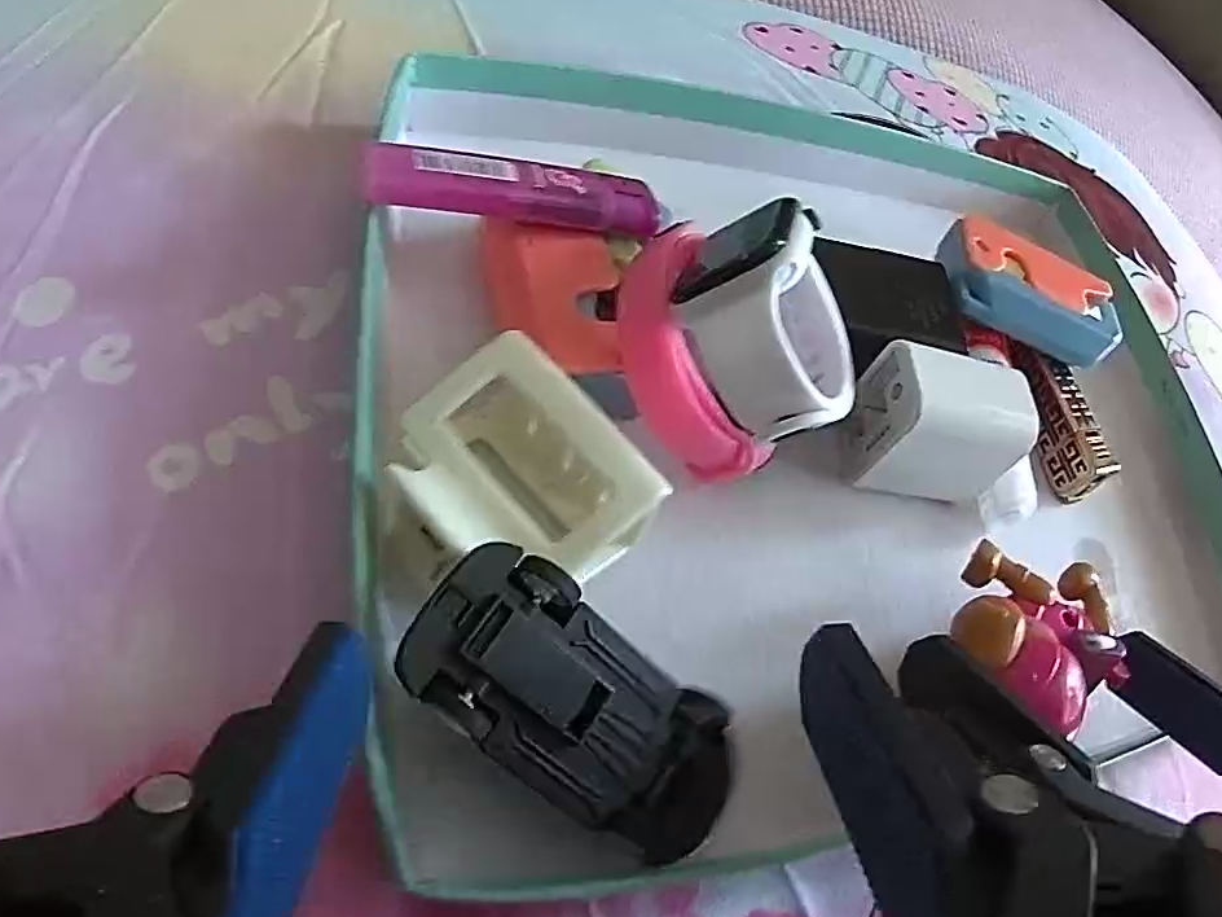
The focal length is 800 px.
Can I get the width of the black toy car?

3.3 centimeters.

